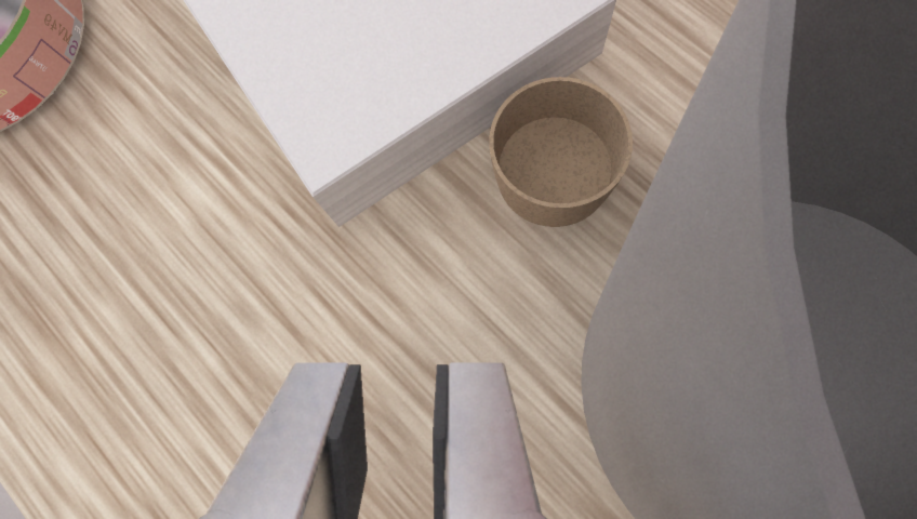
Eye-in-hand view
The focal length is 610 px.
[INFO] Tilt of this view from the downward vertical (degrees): 15
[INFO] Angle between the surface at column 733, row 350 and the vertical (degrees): 2
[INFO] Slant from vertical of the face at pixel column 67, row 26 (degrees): 0
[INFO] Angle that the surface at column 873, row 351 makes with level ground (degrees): 0
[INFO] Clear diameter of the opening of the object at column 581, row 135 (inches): 1.5
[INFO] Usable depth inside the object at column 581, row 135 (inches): 0.8
